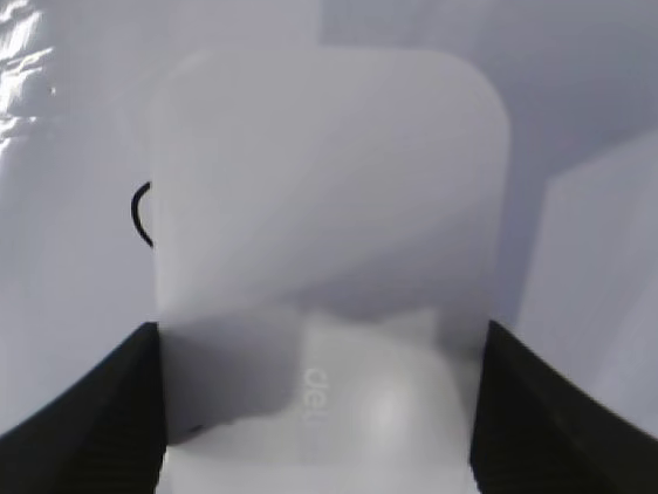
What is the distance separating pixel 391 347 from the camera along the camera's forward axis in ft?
0.353

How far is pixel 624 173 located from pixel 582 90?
28mm

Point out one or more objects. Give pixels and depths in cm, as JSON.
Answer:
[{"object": "eraser", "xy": [319, 199], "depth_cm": 10.0}]

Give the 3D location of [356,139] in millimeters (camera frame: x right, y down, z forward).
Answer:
(5, -18, 97)

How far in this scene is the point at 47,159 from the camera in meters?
0.196

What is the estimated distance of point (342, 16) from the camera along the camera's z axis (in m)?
0.173

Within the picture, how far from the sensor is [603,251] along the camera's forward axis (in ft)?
0.597

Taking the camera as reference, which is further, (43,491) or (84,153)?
(84,153)

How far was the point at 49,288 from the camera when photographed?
0.209 metres

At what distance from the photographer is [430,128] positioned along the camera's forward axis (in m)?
0.097

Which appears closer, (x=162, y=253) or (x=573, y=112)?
(x=162, y=253)

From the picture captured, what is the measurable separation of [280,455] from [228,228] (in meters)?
0.047

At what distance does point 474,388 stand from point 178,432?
5.8 centimetres

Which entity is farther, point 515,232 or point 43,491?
point 515,232

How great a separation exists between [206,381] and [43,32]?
13.9 centimetres

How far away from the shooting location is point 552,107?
173 millimetres

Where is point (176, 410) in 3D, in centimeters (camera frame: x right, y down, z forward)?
(-3.0, 3.2, 11.3)

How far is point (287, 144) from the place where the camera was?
0.097 metres
